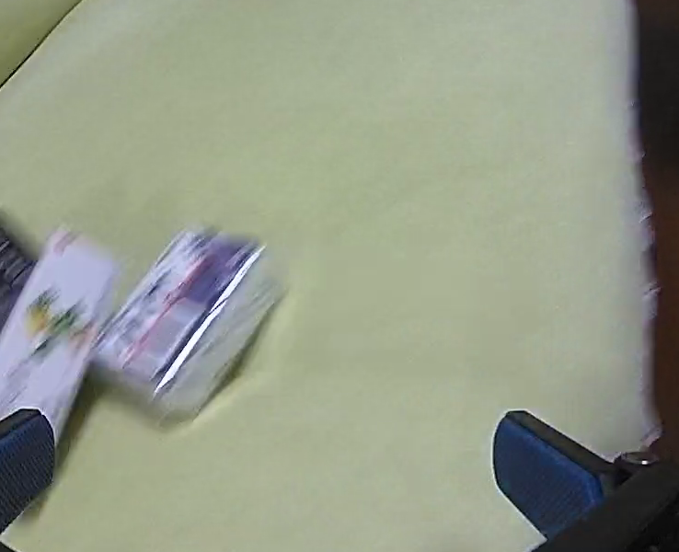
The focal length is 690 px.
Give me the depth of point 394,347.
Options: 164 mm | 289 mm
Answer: 289 mm
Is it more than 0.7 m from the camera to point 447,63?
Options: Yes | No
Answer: No
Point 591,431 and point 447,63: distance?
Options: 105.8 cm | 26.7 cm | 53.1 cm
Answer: 26.7 cm
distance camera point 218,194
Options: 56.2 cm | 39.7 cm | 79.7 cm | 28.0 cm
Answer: 39.7 cm
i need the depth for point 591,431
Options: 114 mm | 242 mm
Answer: 242 mm
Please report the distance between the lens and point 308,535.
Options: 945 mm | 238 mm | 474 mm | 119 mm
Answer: 238 mm
